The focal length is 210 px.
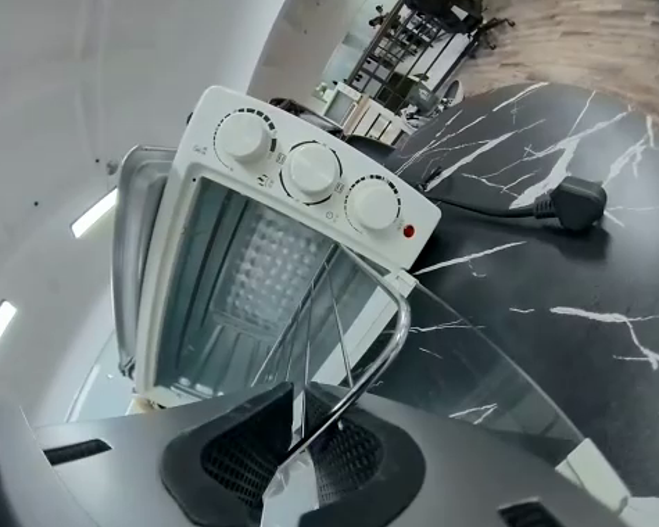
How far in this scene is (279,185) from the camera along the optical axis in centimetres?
17.1

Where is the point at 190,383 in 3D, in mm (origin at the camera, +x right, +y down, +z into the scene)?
(-221, 194, 261)

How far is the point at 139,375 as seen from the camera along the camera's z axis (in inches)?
7.73

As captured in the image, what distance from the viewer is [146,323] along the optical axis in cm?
18.0

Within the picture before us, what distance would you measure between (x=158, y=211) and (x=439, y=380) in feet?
0.940

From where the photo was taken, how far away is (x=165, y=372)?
0.794 feet

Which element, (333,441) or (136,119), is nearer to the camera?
(333,441)

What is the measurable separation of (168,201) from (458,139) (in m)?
0.373

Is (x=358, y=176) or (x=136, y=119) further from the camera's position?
(x=136, y=119)

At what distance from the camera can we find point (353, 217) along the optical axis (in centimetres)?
19.0

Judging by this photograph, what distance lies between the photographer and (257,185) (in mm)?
168

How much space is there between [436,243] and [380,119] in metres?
3.319

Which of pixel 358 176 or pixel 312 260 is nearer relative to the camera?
pixel 358 176

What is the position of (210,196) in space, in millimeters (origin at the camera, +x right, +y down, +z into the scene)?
(-132, -79, 211)

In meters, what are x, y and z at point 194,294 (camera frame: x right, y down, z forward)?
(-0.187, 0.042, 0.254)

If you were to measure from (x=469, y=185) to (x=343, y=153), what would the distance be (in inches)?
6.12

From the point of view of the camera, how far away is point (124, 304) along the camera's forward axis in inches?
6.37

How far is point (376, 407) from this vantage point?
7.4 cm

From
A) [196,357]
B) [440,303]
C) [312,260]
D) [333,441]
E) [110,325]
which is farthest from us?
[110,325]

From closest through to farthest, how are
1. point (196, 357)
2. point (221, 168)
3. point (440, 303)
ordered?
point (221, 168)
point (440, 303)
point (196, 357)

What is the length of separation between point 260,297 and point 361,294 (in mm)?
283

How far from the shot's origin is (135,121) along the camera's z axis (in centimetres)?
191.9

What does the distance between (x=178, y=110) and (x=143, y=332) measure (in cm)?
388.1
